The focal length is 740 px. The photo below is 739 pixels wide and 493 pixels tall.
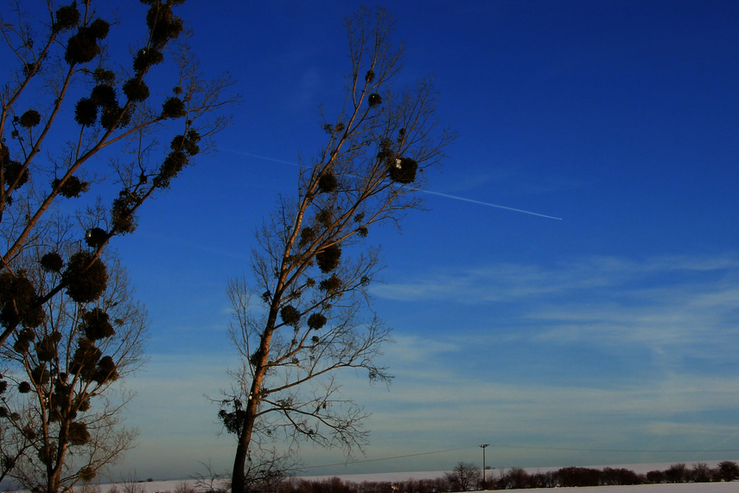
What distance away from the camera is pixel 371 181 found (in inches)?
759

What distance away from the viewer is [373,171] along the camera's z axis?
19316 millimetres

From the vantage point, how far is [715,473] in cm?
6709

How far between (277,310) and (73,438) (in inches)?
436

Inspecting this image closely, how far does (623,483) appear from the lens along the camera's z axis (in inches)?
2557

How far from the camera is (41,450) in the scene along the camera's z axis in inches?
989

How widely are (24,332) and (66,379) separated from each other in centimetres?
369

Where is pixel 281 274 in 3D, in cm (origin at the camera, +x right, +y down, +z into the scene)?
(-211, 74, 1889)

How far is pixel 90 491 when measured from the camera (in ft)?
114

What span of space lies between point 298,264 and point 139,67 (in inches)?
225

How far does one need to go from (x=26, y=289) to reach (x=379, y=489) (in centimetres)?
5205

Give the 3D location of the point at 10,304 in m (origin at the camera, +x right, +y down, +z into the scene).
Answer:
(-7.27, 1.25, 16.29)

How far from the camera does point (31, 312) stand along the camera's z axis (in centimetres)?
1634

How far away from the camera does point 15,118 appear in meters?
16.9

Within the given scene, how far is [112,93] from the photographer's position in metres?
16.7

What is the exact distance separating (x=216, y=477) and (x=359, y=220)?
24.5ft

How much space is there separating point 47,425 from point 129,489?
389 centimetres

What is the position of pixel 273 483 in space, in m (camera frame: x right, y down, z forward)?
(-2.30, 5.89, 18.51)
